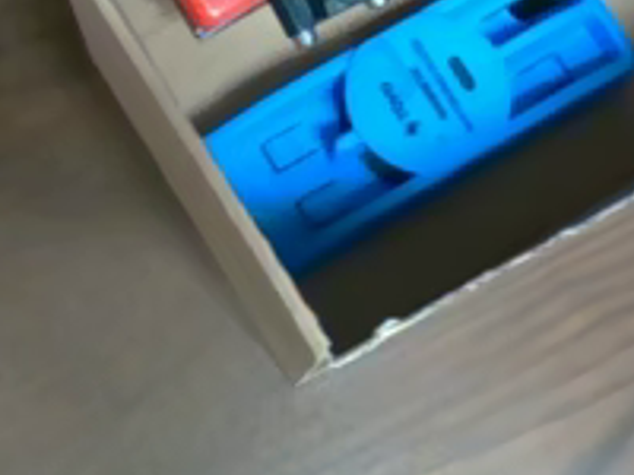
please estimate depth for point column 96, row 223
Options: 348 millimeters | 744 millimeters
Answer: 348 millimeters
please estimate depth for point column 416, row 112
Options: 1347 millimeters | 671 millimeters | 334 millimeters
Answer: 334 millimeters
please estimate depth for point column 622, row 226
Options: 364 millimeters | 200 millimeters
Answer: 364 millimeters
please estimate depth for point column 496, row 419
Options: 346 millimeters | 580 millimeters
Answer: 346 millimeters
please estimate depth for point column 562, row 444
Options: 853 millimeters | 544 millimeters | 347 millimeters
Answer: 347 millimeters
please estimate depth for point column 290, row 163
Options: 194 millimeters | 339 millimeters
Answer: 339 millimeters
